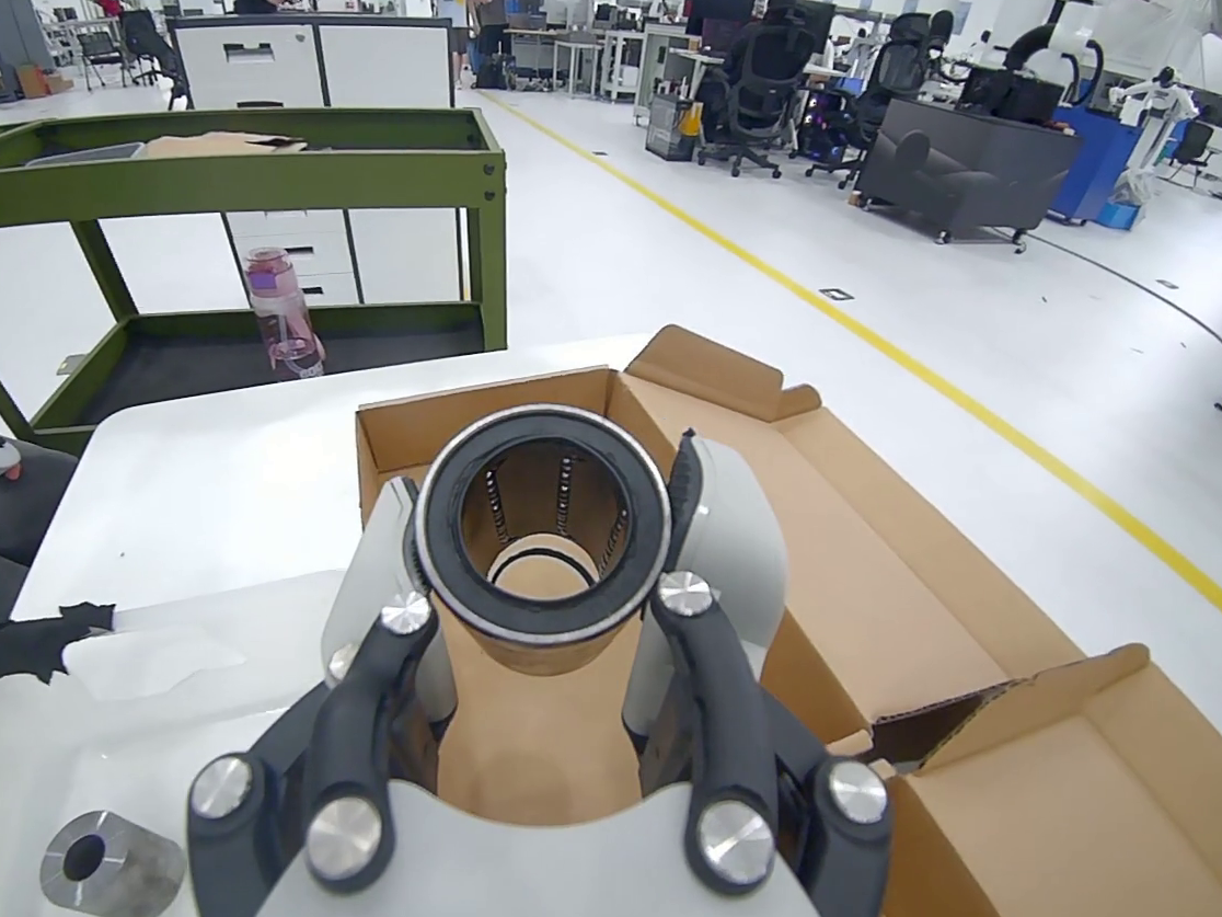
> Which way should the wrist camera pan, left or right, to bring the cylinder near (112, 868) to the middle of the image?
left
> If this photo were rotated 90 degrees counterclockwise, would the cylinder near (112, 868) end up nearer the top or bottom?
bottom
